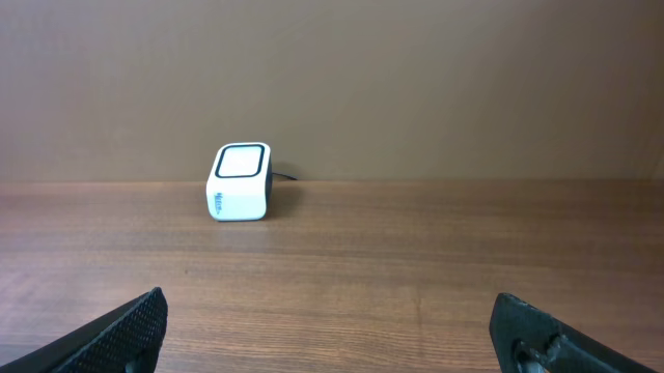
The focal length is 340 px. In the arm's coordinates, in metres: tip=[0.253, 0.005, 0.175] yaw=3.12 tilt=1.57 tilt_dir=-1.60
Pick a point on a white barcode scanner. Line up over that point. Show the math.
White barcode scanner: at (239, 188)
Going straight down, the gripper lands: below the picture
Error right in the picture ≈ -0.140 m
Error up in the picture ≈ 0.381 m
Picture right, in the arm's axes = (cos(yaw), sin(yaw)) = (cos(3.12), sin(3.12)) = (-1.000, 0.022)
Picture up, in the arm's axes = (-sin(yaw), cos(yaw)) = (-0.022, -1.000)
Move = error right × picture right + error up × picture up = -0.140 × (-1.000, 0.022) + 0.381 × (-0.022, -1.000) = (0.132, -0.384) m
New position = tip + move = (0.253, 0.005) + (0.132, -0.384) = (0.385, -0.379) m
Distance to move = √(0.132² + (-0.384)²) = 0.406 m
Lined up already (within 0.02 m)? 0.406 ≥ 0.02, so no
